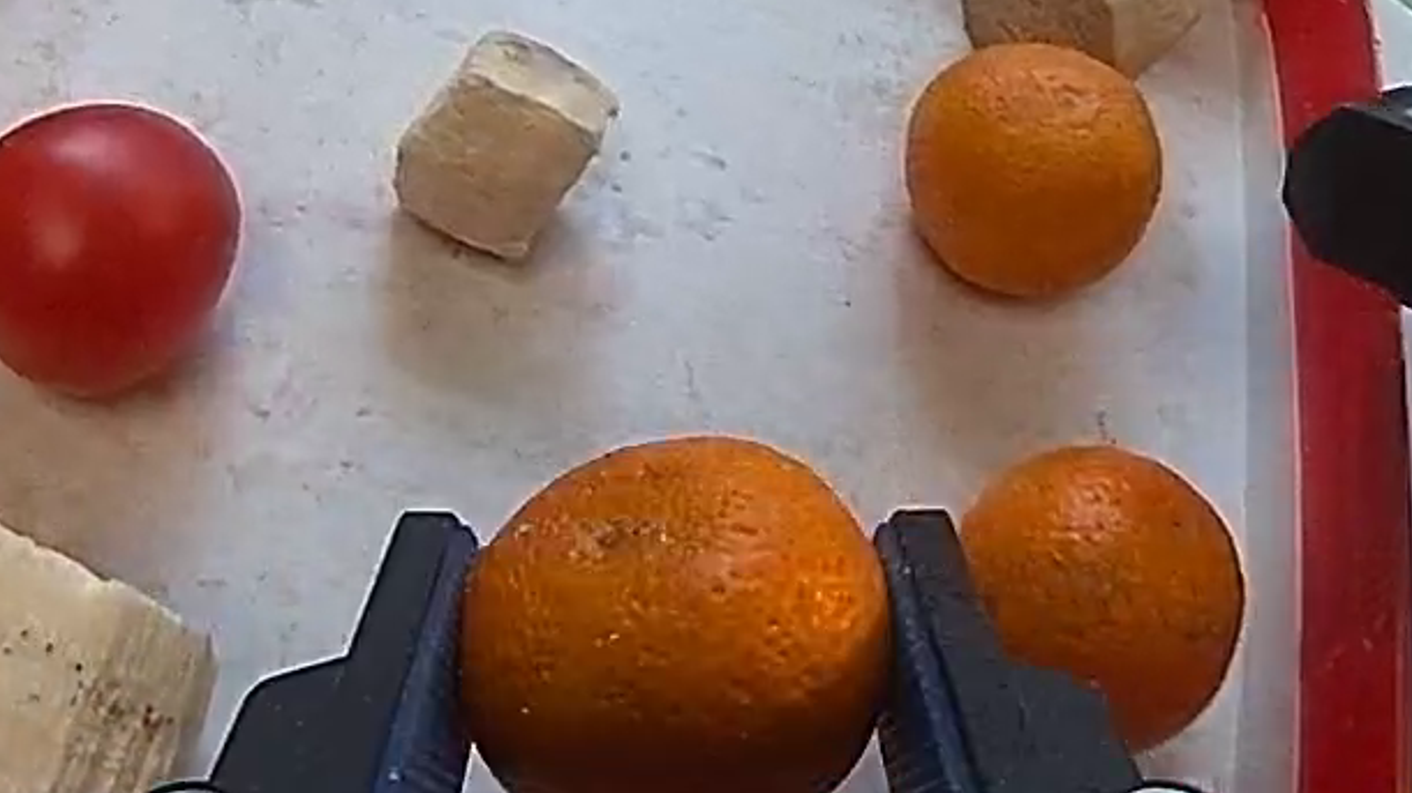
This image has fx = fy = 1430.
The arm sets a ruler down so it separates the beige block at (514,123) from the small red fruit at (91,239). Which side of the ruler is the small red fruit at (91,239) on in the image, left or right?
(A) right
(B) left

B

With the camera looking straight north, which compass direction, west or east, leads from the beige block at (514,123) toward the small red fruit at (91,239)?
(A) west
(B) east

A

